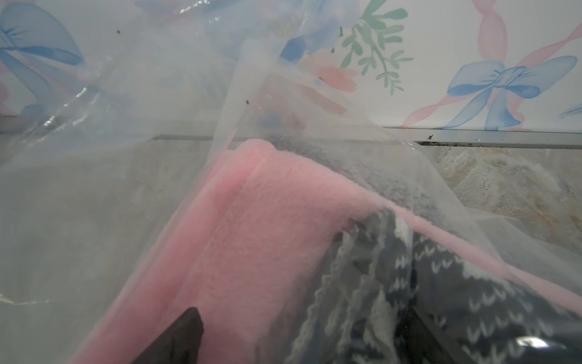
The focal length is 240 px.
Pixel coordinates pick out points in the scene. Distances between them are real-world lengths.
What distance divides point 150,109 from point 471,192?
42.8 cm

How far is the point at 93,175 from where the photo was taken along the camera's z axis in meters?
0.298

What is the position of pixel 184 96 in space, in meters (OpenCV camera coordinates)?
(-0.135, -0.102, 0.315)

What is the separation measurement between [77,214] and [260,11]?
0.918 feet

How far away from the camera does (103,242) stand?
10.49 inches

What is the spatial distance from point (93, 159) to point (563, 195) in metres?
0.606

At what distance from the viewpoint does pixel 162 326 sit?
0.127 metres

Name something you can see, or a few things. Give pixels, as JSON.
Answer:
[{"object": "pink blanket", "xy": [262, 240]}]

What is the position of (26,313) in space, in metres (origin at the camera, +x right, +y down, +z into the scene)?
(-0.247, 0.115, 0.240)

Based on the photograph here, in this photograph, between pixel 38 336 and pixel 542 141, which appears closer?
pixel 38 336

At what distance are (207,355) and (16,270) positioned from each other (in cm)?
28.2

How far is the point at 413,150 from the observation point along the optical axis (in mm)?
324

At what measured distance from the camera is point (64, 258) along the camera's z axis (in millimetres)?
260

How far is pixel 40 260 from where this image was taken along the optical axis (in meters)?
0.259

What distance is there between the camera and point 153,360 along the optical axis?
0.070m

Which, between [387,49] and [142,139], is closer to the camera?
[387,49]

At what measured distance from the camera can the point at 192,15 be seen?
9.19 inches

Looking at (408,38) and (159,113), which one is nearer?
(408,38)
